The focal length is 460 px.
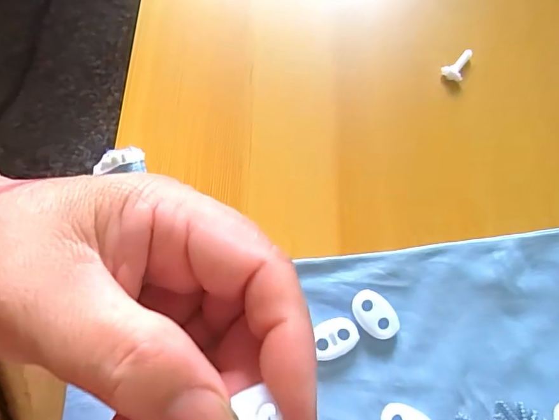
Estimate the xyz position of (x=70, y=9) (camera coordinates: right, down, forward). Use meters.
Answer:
(-0.449, -0.431, 0.986)

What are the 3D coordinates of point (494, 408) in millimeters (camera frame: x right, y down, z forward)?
(88, 81, 188)

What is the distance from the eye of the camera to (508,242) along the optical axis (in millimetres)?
207

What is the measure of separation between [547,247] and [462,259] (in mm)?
39

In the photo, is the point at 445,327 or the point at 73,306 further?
the point at 445,327

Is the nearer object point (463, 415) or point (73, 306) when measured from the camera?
point (73, 306)

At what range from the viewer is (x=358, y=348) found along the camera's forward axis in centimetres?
19.8

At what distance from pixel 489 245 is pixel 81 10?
1.030 meters

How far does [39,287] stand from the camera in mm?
110

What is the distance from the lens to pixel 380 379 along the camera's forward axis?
19.4cm

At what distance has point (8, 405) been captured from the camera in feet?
0.631

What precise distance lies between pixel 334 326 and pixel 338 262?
0.029 meters

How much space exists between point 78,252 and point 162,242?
21 millimetres

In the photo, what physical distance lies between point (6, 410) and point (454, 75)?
262mm

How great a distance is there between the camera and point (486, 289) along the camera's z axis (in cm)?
20.3

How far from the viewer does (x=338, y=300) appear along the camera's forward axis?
206 mm

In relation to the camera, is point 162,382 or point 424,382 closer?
point 162,382

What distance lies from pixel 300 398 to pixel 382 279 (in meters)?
0.105

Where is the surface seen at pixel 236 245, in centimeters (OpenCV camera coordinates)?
(-1.1, 0.9, 12.0)

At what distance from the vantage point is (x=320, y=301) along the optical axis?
206 millimetres

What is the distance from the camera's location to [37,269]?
11.3 centimetres
